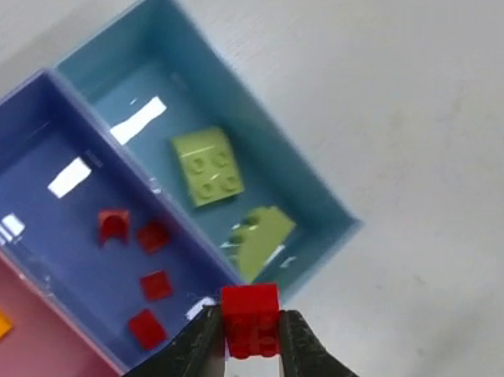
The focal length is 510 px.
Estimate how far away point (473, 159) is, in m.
0.402
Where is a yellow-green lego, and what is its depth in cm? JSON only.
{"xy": [206, 152], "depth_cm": 31.4}
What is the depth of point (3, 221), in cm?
29.7
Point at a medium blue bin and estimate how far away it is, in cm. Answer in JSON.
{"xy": [151, 73], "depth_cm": 32.3}
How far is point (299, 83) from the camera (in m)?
0.358
